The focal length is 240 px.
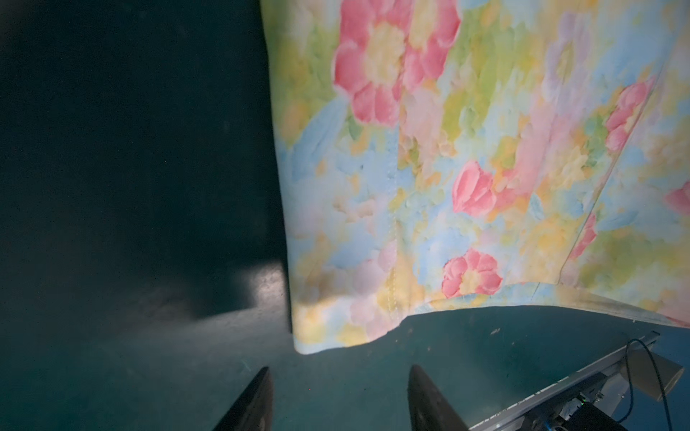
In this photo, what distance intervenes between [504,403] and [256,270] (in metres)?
0.34

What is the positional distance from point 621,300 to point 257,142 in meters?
0.40

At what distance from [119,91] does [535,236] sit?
0.24 m

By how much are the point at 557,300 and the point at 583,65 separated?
0.618 feet

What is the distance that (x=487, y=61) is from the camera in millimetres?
112

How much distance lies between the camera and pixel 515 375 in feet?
0.88

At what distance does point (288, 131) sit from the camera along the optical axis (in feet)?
0.30

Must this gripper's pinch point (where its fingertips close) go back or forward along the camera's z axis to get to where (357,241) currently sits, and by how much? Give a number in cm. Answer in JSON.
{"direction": "forward", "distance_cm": 2.0}

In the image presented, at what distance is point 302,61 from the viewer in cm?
8.3

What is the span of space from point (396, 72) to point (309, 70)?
3.5cm

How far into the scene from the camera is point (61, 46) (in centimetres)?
6.8

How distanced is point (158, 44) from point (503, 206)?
18.0 cm

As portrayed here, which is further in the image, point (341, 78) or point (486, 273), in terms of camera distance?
point (486, 273)

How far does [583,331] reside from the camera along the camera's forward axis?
307 millimetres

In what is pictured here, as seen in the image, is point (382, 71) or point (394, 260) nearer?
point (382, 71)

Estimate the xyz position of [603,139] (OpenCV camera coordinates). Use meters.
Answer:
(0.183, -0.055, 0.168)

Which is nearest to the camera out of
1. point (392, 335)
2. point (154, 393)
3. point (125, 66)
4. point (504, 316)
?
point (125, 66)

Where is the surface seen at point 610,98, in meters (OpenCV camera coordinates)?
(0.173, -0.076, 0.155)

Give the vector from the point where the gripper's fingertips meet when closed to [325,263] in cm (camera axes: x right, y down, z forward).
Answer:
(-0.8, -3.3, 1.9)

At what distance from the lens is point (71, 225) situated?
82 millimetres

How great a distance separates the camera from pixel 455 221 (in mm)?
138

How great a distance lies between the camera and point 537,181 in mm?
155

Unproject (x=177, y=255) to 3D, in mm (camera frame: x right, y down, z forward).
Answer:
(-66, 12, 97)

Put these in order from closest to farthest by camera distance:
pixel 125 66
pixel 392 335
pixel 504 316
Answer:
pixel 125 66 → pixel 392 335 → pixel 504 316

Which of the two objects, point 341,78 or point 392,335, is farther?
point 392,335

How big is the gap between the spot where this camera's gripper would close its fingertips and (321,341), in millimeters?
34

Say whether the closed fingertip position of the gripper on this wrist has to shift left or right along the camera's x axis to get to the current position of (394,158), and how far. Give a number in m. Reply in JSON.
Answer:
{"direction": "right", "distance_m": 0.023}
